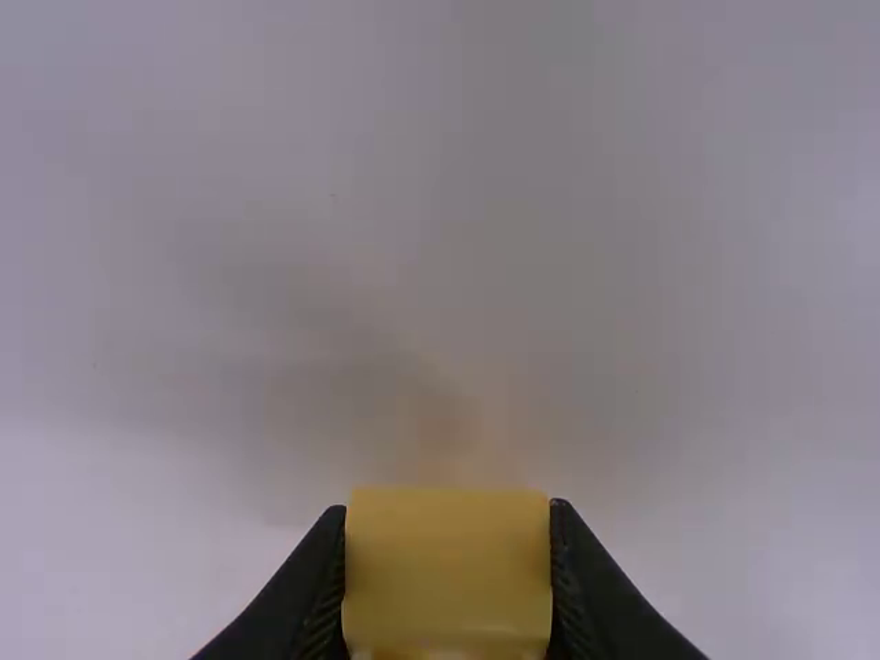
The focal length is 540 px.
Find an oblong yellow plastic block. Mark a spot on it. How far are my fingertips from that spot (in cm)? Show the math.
Where the fingertips would meet: at (445, 534), depth ≈ 9.5 cm
Oblong yellow plastic block: at (447, 567), depth ≈ 7.4 cm
Forward = object depth - fingertip depth = 7.4 - 9.5 = -2.1 cm
Right of the fingertips ≈ 0.0 cm
Down from the fingertips ≈ -0.3 cm
Distance = sqrt(forward^2 + right^2 + down^2) = sqrt((-2.1)^2 + 0.0^2 + (-0.3)^2) = 2.1 cm
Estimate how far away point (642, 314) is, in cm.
9.3
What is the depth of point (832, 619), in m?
0.132
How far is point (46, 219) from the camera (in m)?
0.093
